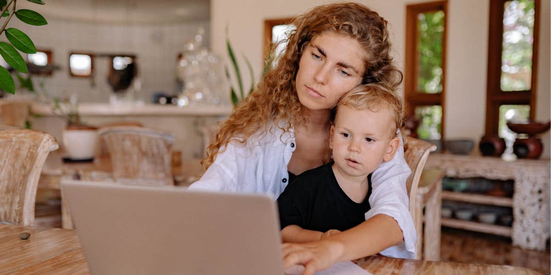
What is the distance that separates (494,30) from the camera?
369cm

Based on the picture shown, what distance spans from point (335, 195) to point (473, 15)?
3391 millimetres

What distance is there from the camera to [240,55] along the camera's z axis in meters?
5.21

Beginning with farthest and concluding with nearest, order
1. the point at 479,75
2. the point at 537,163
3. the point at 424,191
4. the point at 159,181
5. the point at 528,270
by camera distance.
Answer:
the point at 479,75 → the point at 537,163 → the point at 159,181 → the point at 424,191 → the point at 528,270

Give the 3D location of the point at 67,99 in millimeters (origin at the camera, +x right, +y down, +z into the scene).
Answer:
(-1380, -250, 2807)

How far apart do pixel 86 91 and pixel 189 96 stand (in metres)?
4.05

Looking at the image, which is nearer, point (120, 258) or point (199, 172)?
point (120, 258)

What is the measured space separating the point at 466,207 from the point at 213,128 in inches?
87.8

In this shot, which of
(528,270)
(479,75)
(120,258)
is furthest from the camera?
(479,75)

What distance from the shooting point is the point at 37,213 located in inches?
95.9

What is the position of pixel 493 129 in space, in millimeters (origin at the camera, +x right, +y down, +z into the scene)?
(1938, -69, 3758)

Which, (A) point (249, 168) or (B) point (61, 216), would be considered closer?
(A) point (249, 168)

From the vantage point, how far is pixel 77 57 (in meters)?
8.03

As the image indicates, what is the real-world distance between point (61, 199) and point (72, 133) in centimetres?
48

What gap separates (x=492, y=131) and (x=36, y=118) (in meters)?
4.17

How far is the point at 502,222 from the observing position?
335 centimetres

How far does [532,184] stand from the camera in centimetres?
311

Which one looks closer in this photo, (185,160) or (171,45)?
(185,160)

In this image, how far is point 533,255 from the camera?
119 inches

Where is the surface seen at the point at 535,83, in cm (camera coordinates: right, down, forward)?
(211, -44, 343)

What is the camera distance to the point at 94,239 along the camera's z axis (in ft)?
1.98

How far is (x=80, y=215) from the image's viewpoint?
23.3 inches

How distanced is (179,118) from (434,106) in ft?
9.18
